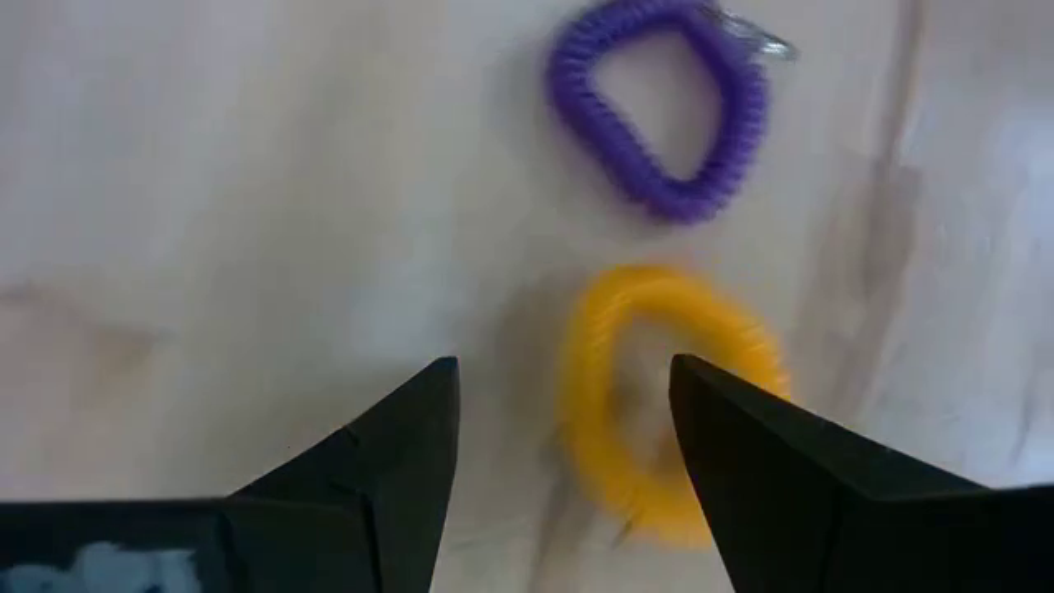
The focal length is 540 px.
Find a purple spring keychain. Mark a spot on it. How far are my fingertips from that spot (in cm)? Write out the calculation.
Where the fingertips would meet: at (576, 384), depth ≈ 10.9 cm
Purple spring keychain: at (727, 38), depth ≈ 11.9 cm
Ahead = object depth - fingertip depth = 11.9 - 10.9 = 1.0 cm
Right of the fingertips ≈ 3.5 cm
Down from the fingertips ≈ -7.6 cm
Distance = sqrt(ahead^2 + right^2 + down^2) = sqrt(1.0^2 + 3.5^2 + (-7.6)^2) = 8.4 cm
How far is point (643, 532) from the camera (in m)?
0.11
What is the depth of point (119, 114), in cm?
11.7
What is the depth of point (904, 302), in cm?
11.9
